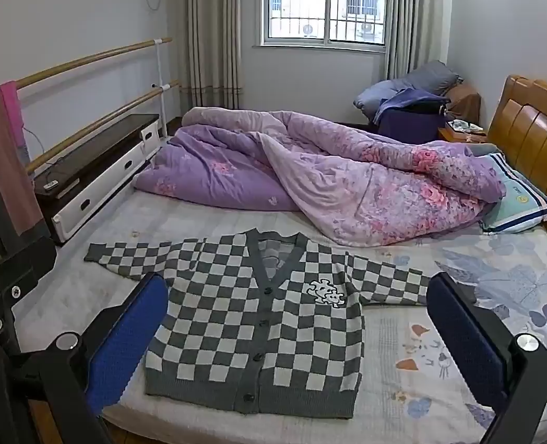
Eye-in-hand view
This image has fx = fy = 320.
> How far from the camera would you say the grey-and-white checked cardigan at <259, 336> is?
Approximately 80.1 centimeters.
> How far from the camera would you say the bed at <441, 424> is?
Approximately 56.0 centimeters.
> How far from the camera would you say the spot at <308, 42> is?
Approximately 309.8 centimeters.
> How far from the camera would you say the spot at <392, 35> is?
Approximately 273.8 centimeters.
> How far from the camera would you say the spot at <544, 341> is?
Approximately 67.0 centimeters.
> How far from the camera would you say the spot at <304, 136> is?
Approximately 168.6 centimeters.
